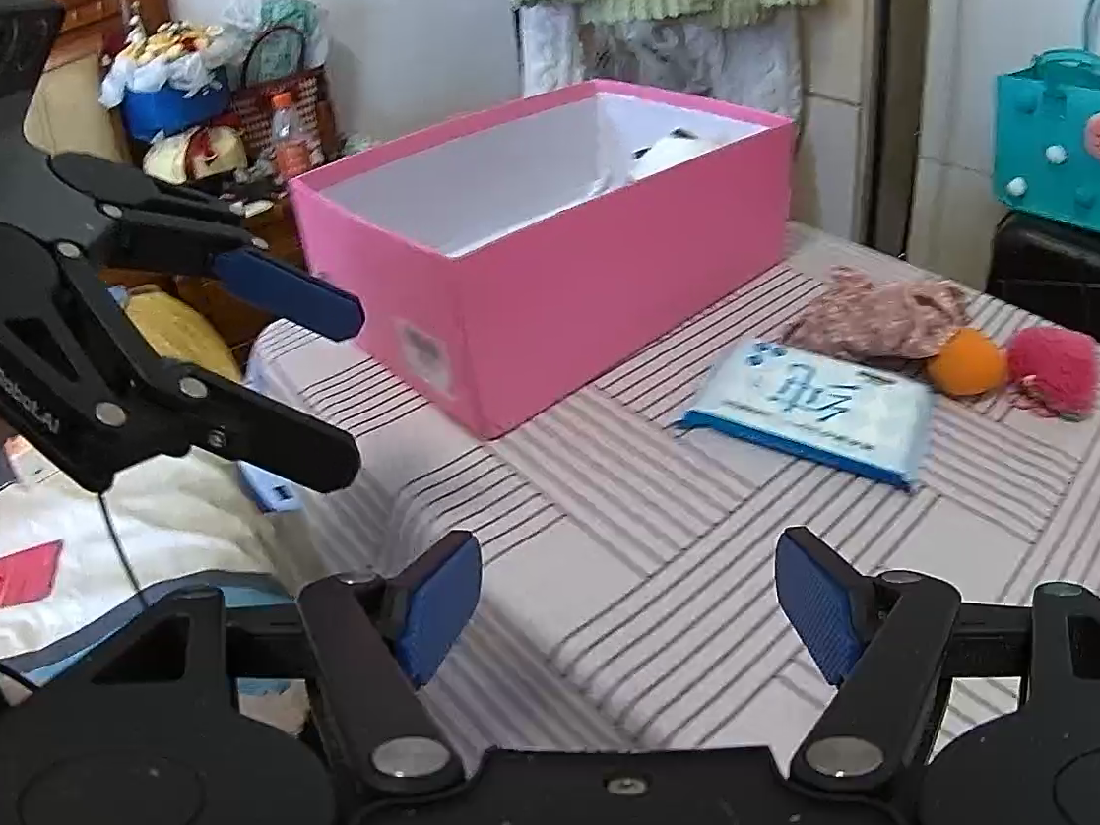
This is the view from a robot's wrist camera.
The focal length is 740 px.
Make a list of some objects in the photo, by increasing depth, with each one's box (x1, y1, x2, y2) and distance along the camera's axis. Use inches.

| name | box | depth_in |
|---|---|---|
| pink box | [291, 82, 794, 439] | 13.7 |
| red fuzzy pouch | [1006, 327, 1100, 418] | 14.8 |
| white blue wipes packet | [679, 339, 933, 488] | 14.8 |
| orange fruit | [927, 328, 1007, 398] | 15.2 |
| pink scrunched cloth | [782, 267, 967, 362] | 16.3 |
| blue basket | [121, 85, 230, 141] | 41.5 |
| plastic bottle | [271, 93, 312, 182] | 46.2 |

